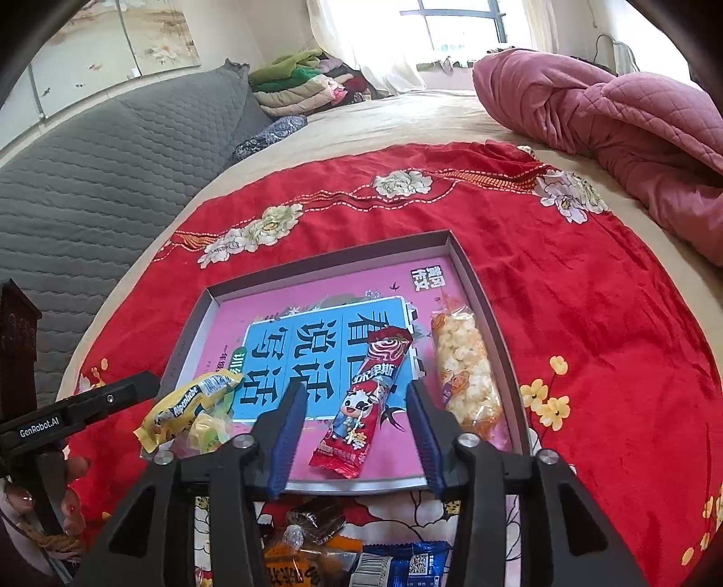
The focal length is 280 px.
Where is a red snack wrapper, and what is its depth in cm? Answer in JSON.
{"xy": [342, 449], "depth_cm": 15.5}
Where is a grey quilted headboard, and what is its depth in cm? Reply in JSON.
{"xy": [181, 125], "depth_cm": 74.6}
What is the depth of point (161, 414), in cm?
16.7
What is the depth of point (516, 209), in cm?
29.4
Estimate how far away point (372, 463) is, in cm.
16.5
